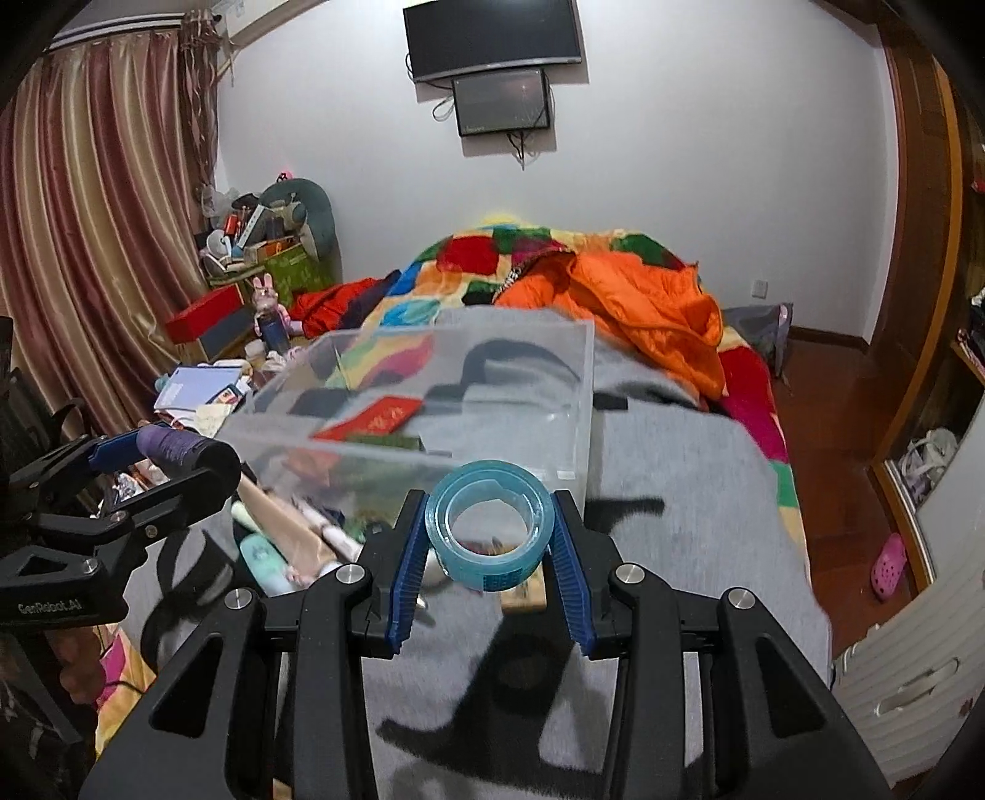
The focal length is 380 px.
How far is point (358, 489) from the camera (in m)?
0.225
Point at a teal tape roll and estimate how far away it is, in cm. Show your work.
Pixel: (480, 482)
Endpoints: (428, 499), (545, 548)
Span in pixels = sqrt((545 - 428)^2 + (548 - 499)^2) = 127 px
Actual span: about 3.7 cm
Distance = focal length * actual span / span in pixels = 380 * 3.7 / 127 = 11.1 cm
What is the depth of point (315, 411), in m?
0.340
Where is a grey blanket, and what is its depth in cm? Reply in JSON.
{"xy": [490, 706], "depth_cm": 14.0}
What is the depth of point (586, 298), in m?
0.517
